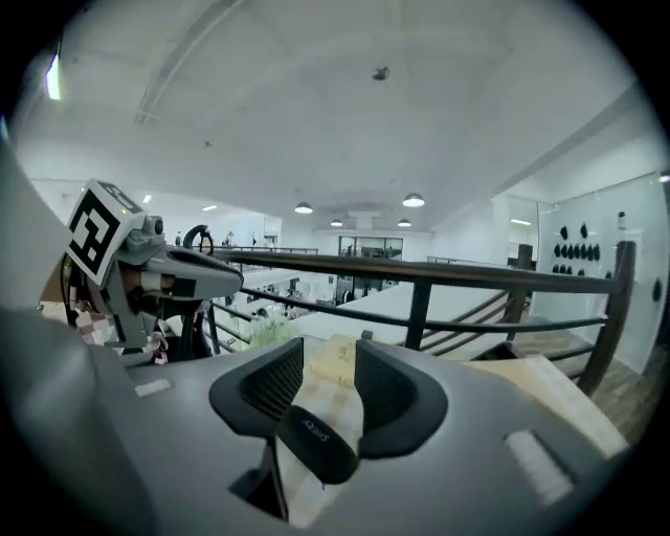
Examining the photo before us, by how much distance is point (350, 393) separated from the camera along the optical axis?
296 millimetres

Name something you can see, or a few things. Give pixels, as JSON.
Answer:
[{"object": "glasses case", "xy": [313, 433]}]

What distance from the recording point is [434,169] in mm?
2996

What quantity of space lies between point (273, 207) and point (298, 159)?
2361 mm

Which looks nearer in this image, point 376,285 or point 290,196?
point 290,196

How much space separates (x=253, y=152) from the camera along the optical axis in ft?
9.058

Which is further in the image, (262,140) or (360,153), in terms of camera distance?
(360,153)

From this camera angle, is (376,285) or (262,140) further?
(376,285)

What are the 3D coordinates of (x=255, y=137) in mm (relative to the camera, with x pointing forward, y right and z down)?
(2396, -1463, -2402)

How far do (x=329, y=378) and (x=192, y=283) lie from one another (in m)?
0.350

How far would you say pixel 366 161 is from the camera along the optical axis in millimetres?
3178

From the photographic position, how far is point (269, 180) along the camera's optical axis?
3829 millimetres

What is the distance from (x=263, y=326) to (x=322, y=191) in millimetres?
4718

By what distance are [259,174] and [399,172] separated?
3.467m

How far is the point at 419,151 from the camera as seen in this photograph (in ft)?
8.523

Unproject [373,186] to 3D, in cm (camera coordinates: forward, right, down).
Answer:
(415.8, 115.2, -214.9)

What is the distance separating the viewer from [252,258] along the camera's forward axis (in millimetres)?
779

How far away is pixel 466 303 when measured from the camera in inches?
59.76
